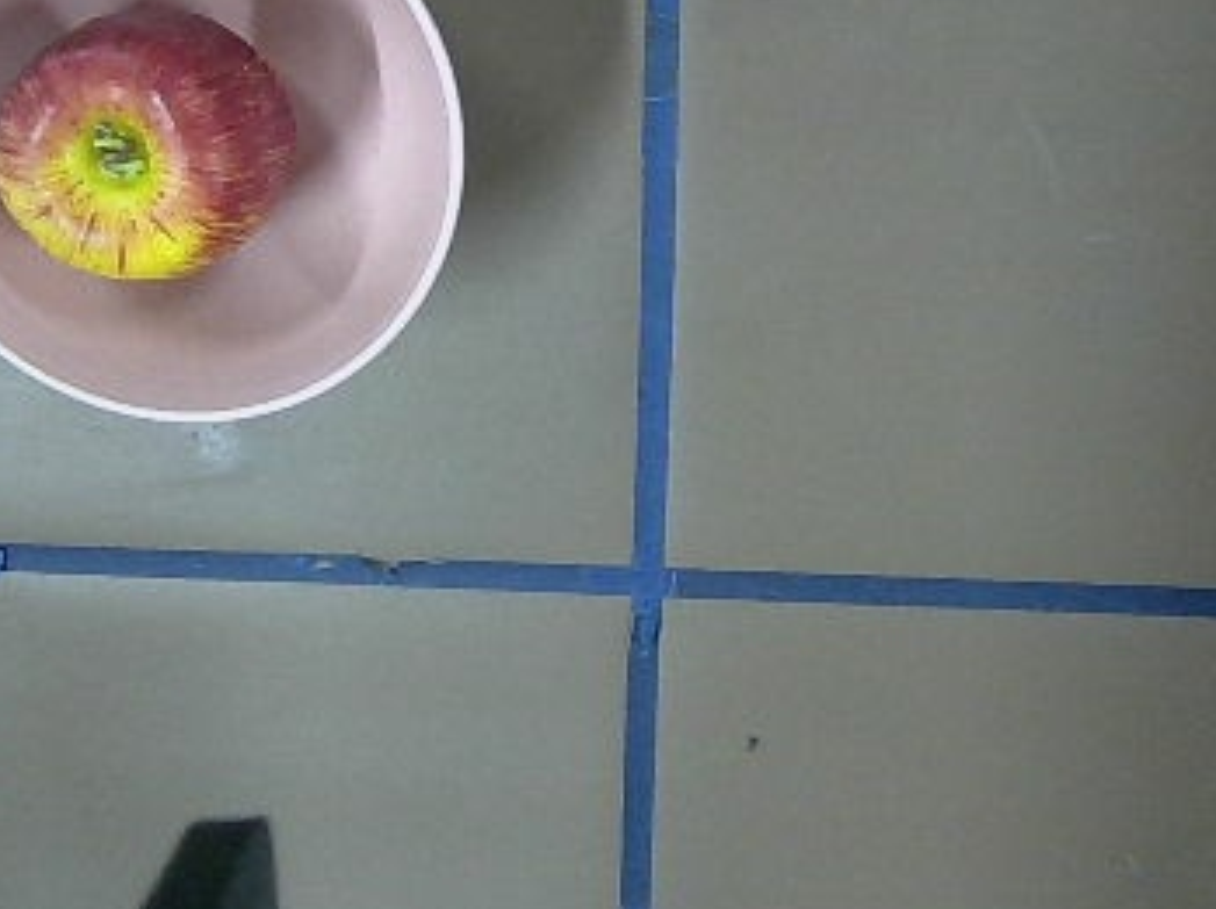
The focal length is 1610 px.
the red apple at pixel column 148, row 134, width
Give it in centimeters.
Probably around 7.5 cm.
